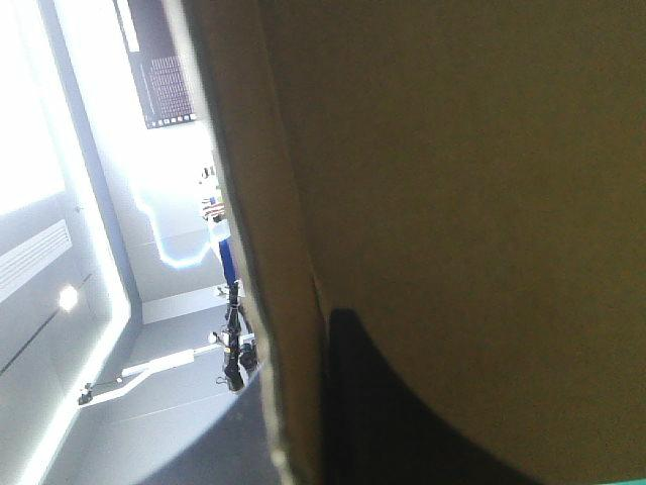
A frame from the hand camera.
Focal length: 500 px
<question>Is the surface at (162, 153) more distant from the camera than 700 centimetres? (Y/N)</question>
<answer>N</answer>
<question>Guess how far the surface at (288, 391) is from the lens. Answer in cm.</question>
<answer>8.2 centimetres</answer>
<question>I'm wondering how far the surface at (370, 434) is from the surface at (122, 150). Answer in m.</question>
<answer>3.574 metres</answer>
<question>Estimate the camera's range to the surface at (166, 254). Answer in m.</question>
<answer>3.626 metres</answer>
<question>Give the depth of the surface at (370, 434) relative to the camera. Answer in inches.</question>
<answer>2.7 inches</answer>
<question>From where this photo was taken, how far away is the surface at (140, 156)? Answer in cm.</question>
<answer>338.8 centimetres</answer>
